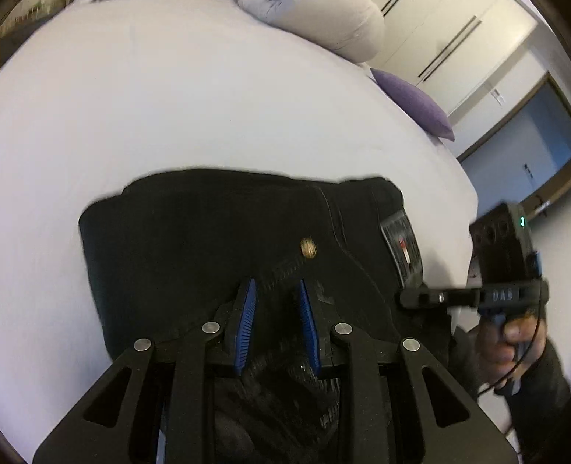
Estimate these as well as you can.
Of the point at x=159, y=316 and the point at x=169, y=222, the lower depth value goes to the point at x=159, y=316.
The photo places the point at x=447, y=207 at a depth of 46.4 cm.
The range from the camera to the point at x=224, y=190 is 15.8 cm.
The segment joining the point at x=447, y=207 and the point at x=224, y=190 has a length of 54.4 cm.
As the crow flies, the point at x=113, y=182 to the point at x=169, y=222 is 7.6 cm.
